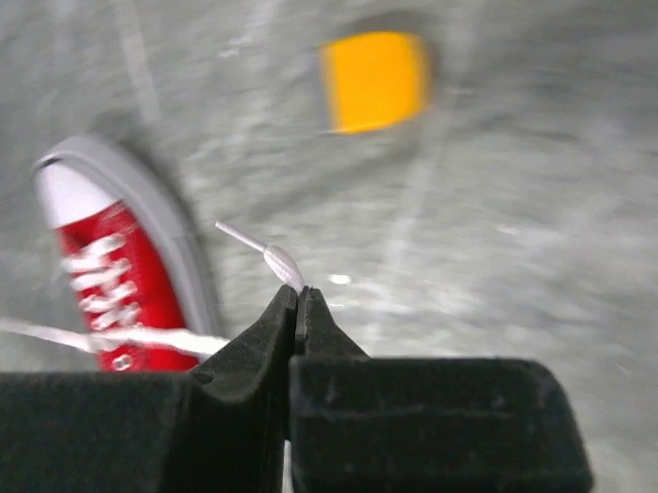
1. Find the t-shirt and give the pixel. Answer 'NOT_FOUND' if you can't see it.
NOT_FOUND
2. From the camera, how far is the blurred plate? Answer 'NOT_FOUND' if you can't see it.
NOT_FOUND
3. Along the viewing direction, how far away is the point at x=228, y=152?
0.272 metres
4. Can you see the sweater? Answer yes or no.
No
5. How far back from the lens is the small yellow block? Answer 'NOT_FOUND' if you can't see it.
0.202 metres
